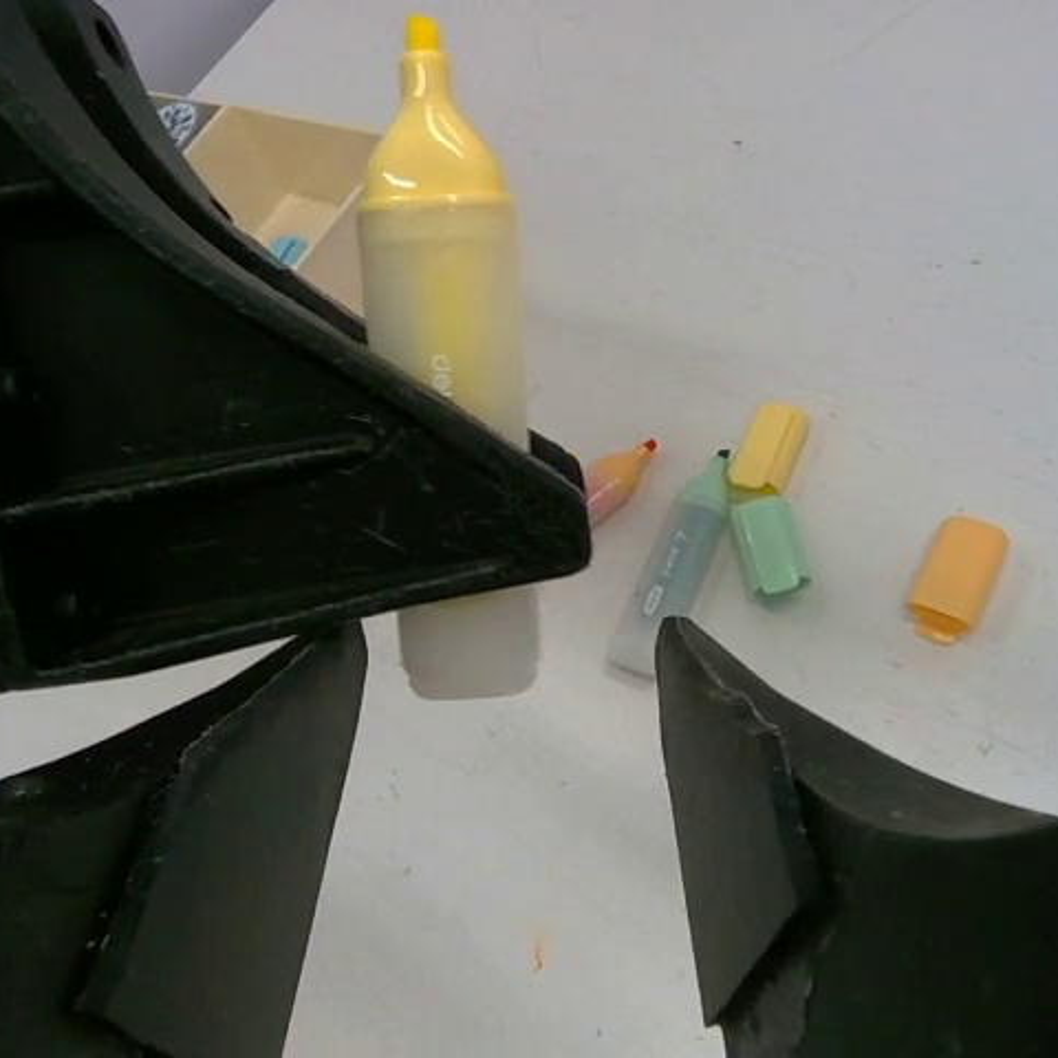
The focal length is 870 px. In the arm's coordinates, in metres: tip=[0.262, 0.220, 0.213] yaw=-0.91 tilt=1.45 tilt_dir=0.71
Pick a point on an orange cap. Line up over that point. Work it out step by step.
Orange cap: pixel (957, 576)
Where the gripper would land: (508, 638)
Gap right in the picture ≈ 0.095 m
Gap up in the picture ≈ 0.085 m
Picture right, in the arm's axes = (cos(yaw), sin(yaw)) = (cos(-0.91), sin(-0.91)) = (0.614, -0.790)
Picture up, in the arm's axes = (-sin(yaw), cos(yaw)) = (0.790, 0.614)
Move = gap right × picture right + gap up × picture up = 0.095 × (0.614, -0.790) + 0.085 × (0.790, 0.614) = (0.125, -0.023) m
Target = tip + move = (0.262, 0.220) + (0.125, -0.023) = (0.387, 0.197) m
Length of the move = √(0.125² + (-0.023)²) = 0.127 m
Lined up already (within 0.02 m)? 0.127 ≥ 0.02, so no
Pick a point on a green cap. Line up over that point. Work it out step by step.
Green cap: pixel (770, 545)
Where the gripper would land: (508, 638)
Gap right in the picture ≈ 0.034 m
Gap up in the picture ≈ 0.110 m
Picture right, in the arm's axes = (cos(yaw), sin(yaw)) = (cos(-0.91), sin(-0.91)) = (0.614, -0.790)
Picture up, in the arm's axes = (-sin(yaw), cos(yaw)) = (0.790, 0.614)
Move = gap right × picture right + gap up × picture up = 0.034 × (0.614, -0.790) + 0.110 × (0.790, 0.614) = (0.108, 0.041) m
Target = tip + move = (0.262, 0.220) + (0.108, 0.041) = (0.370, 0.261) m
Length of the move = √(0.108² + 0.041²) = 0.116 m
Lined up already (within 0.02 m)? 0.116 ≥ 0.02, so no
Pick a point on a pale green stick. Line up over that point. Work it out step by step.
Pale green stick: pixel (673, 574)
Where the gripper would land: (508, 638)
Gap right in the picture ≈ -0.006 m (as if seen from straight overhead; perspective puts the point's pixel right of the landing spot)
Gap up in the picture ≈ 0.107 m
Picture right, in the arm's axes = (cos(yaw), sin(yaw)) = (cos(-0.91), sin(-0.91)) = (0.614, -0.790)
Picture up, in the arm's axes = (-sin(yaw), cos(yaw)) = (0.790, 0.614)
Move = gap right × picture right + gap up × picture up = -0.006 × (0.614, -0.790) + 0.107 × (0.790, 0.614) = (0.081, 0.070) m
Target = tip + move = (0.262, 0.220) + (0.081, 0.070) = (0.343, 0.290) m
Length of the move = √(0.081² + 0.070²) = 0.107 m
Lined up already (within 0.02 m)? 0.107 ≥ 0.02, so no
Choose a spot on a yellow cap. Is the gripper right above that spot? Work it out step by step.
Yellow cap: pixel (768, 446)
Where the gripper would land: (508, 638)
Gap right in the picture ≈ 0.039 m
Gap up in the picture ≈ 0.156 m
Picture right, in the arm's axes = (cos(yaw), sin(yaw)) = (cos(-0.91), sin(-0.91)) = (0.614, -0.790)
Picture up, in the arm's axes = (-sin(yaw), cos(yaw)) = (0.790, 0.614)
Move = gap right × picture right + gap up × picture up = 0.039 × (0.614, -0.790) + 0.156 × (0.790, 0.614) = (0.147, 0.065) m
Target = tip + move = (0.262, 0.220) + (0.147, 0.065) = (0.409, 0.285) m
Length of the move = √(0.147² + 0.065²) = 0.161 m
Lined up (within 0.02 m)? 0.161 ≥ 0.02, so no
